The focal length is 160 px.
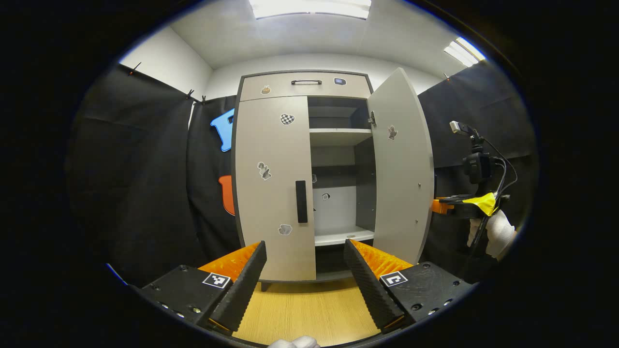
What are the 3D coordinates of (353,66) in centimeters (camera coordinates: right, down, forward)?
(49.6, -133.7, 120.5)

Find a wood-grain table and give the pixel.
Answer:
(304, 309)

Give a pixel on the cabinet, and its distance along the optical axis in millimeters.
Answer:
(304, 86), 475 millimeters

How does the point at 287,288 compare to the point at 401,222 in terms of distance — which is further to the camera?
the point at 287,288

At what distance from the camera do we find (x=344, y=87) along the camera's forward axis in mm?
489

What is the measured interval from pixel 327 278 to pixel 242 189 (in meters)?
0.533

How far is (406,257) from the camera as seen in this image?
29.2cm

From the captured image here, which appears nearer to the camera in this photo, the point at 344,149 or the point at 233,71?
the point at 344,149

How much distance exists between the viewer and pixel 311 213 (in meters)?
0.472

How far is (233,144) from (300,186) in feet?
0.862

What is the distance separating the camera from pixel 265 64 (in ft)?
4.083

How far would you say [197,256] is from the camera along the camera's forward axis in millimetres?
715

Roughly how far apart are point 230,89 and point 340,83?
132.6 cm

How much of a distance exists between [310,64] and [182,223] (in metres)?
1.980

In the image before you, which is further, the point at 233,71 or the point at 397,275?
the point at 233,71

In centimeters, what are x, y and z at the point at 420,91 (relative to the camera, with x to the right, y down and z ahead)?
(100.6, -85.7, 88.6)

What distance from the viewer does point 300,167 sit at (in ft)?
1.556

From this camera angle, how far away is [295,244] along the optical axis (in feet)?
1.571

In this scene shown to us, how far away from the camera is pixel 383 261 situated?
92 mm
